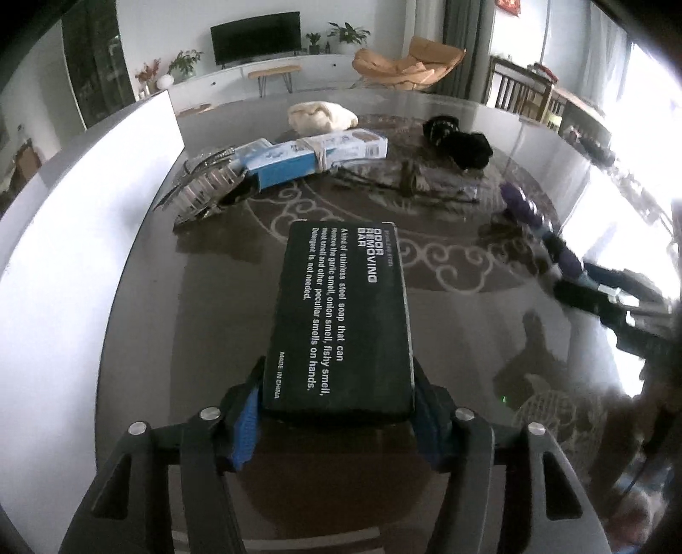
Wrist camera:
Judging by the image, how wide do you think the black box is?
Approx. 5.3 cm
